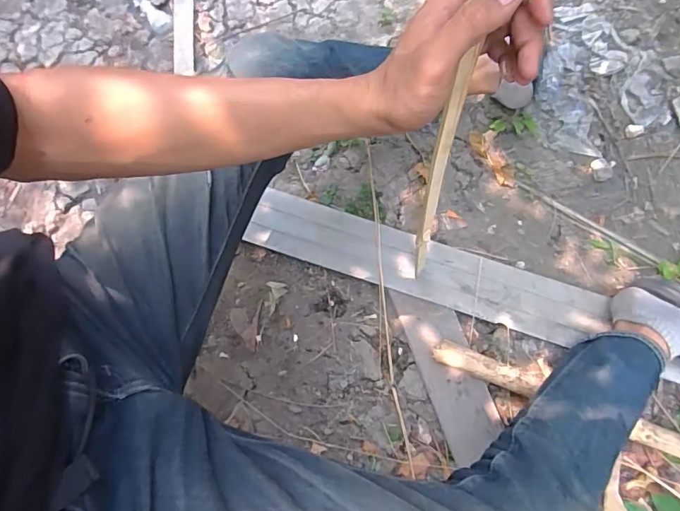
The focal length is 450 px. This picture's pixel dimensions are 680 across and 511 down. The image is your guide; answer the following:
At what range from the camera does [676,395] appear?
721 millimetres

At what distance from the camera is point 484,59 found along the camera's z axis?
29.86 inches

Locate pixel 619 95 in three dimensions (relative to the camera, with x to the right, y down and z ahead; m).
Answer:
(0.543, -0.311, 0.861)

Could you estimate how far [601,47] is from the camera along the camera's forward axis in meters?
0.887

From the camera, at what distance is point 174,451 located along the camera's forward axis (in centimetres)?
42.0

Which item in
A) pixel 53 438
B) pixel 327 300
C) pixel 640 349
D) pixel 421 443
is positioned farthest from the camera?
pixel 327 300

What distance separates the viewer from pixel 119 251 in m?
0.502

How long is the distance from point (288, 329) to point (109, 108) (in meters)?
0.514

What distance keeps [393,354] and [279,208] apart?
0.328m

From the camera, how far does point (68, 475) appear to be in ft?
1.189

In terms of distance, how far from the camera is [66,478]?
0.360 metres

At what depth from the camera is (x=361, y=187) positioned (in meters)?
0.842

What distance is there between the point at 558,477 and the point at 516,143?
2.004 feet

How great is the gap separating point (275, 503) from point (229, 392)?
1.107 ft

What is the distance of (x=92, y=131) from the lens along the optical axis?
328 mm

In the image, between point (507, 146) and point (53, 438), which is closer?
point (53, 438)

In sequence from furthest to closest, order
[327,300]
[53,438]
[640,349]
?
1. [327,300]
2. [640,349]
3. [53,438]

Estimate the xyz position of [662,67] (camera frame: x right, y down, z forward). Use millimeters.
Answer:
(629, -365, 862)

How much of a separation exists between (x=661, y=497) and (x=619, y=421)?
27.0 cm

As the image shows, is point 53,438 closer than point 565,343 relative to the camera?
Yes

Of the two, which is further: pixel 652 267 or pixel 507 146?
pixel 507 146

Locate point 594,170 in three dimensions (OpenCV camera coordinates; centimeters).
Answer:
(47.6, -15.8, 82.9)

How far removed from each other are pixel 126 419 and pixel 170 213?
22.2 centimetres
